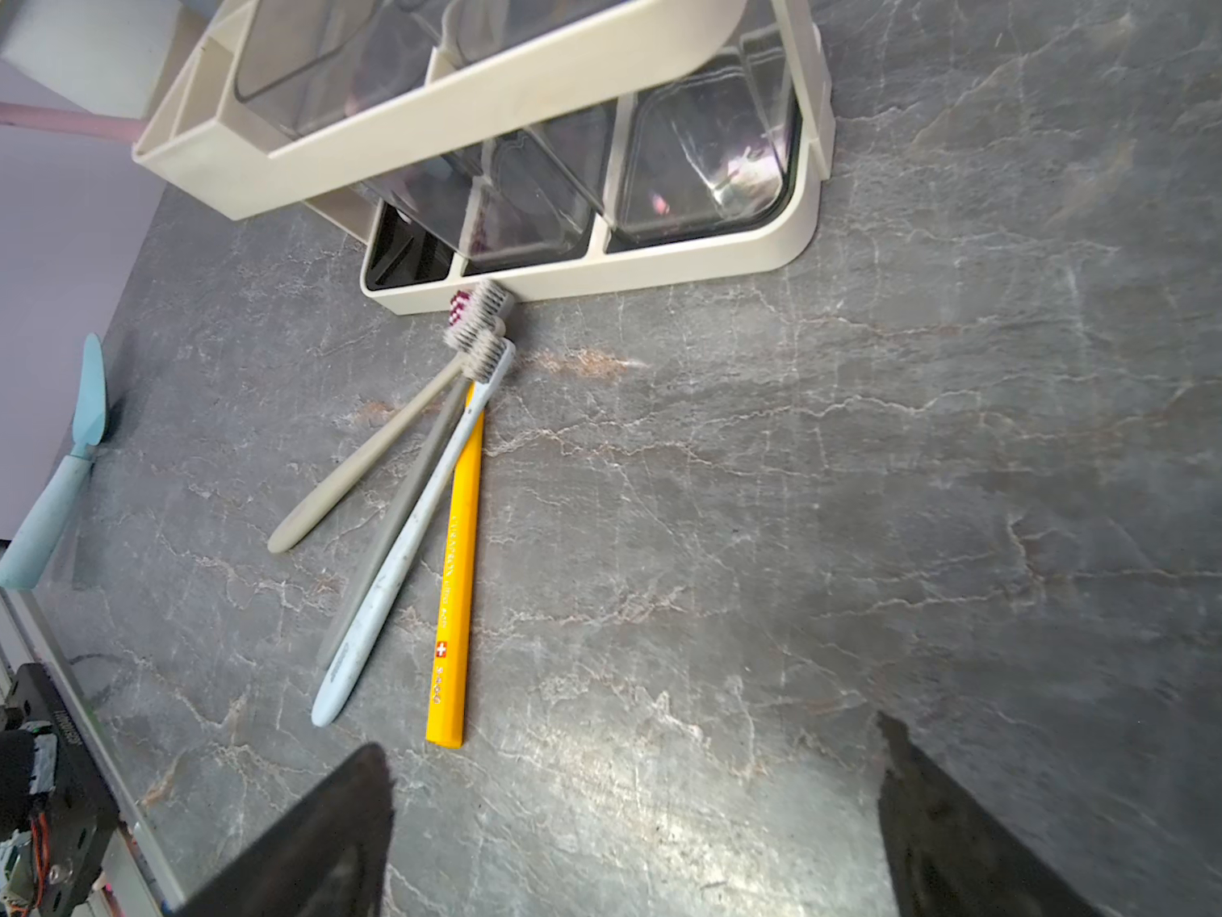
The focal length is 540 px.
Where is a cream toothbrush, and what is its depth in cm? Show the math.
Pixel: (495, 351)
Opposite edges: (323, 726), (500, 337)
Size in pixels = sqrt((500 - 323)^2 + (726 - 337)^2) = 427 px
Actual size: about 18.2 cm
Depth = focal length * actual size / size in pixels = 540 * 18.2 / 427 = 23.0 cm
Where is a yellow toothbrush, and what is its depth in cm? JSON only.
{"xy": [452, 640], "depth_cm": 21.5}
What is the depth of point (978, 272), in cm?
16.0
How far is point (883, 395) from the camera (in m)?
0.166
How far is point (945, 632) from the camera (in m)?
0.145
